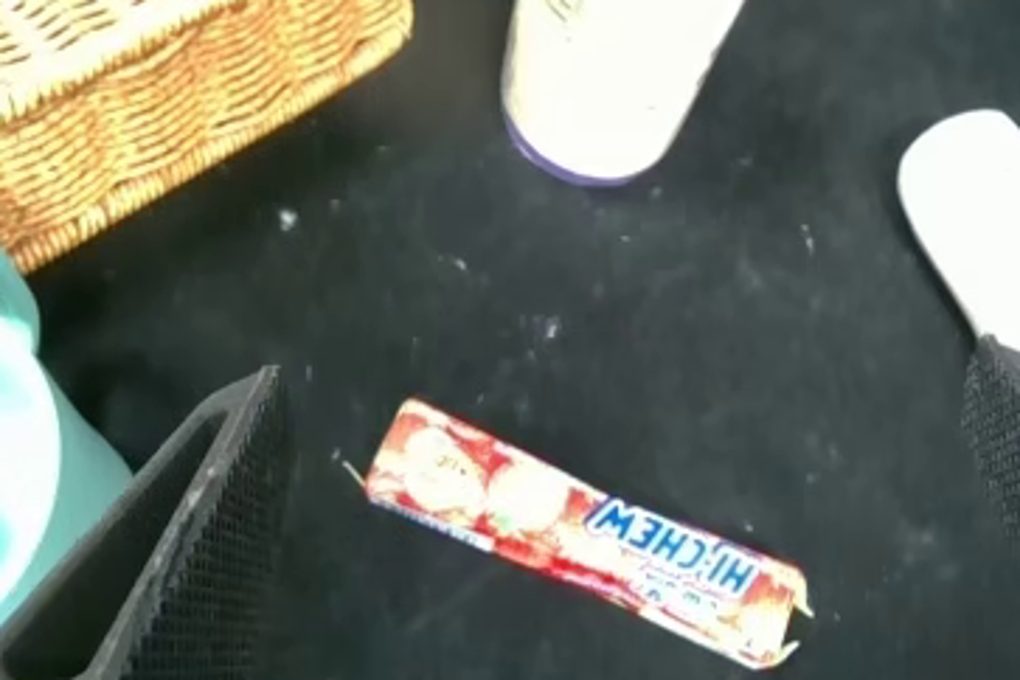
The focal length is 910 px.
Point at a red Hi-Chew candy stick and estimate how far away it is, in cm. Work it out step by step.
Location: (588, 532)
Edges: (380, 444), (788, 626)
Apparent size = sqrt((788 - 380)**2 + (626 - 444)**2) = 447 px
Physical size ~ 12.5 cm
Distance = focal length * physical size / apparent size = 910 * 12.5 / 447 = 25.4 cm
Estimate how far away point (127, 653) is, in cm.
7.1
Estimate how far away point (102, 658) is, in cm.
7.1
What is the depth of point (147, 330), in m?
0.269
